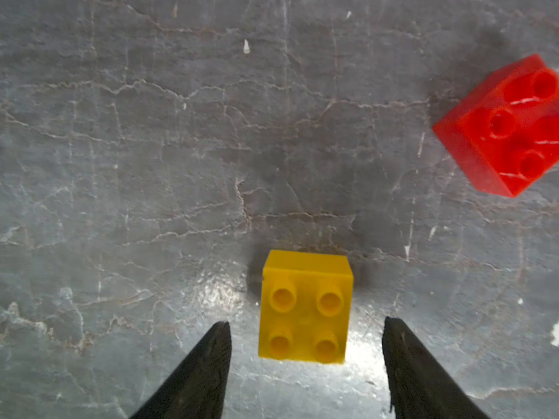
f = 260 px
gripper translation to the yellow brick (centimetres): left by 0.0, up by 1.7, forward by 0.4
